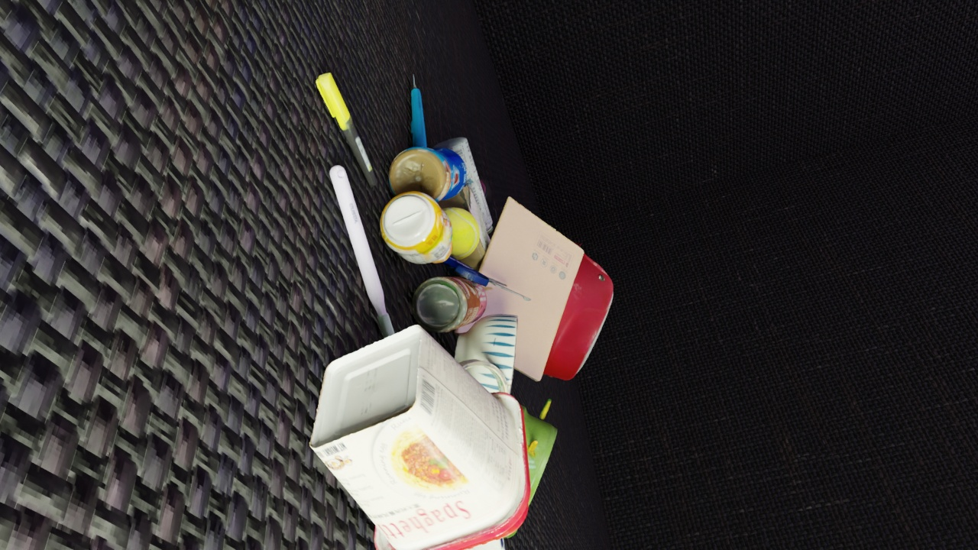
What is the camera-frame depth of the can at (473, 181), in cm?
104.2
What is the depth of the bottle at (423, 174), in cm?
84.2
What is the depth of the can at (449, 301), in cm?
77.4
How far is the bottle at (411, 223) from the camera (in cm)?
70.7
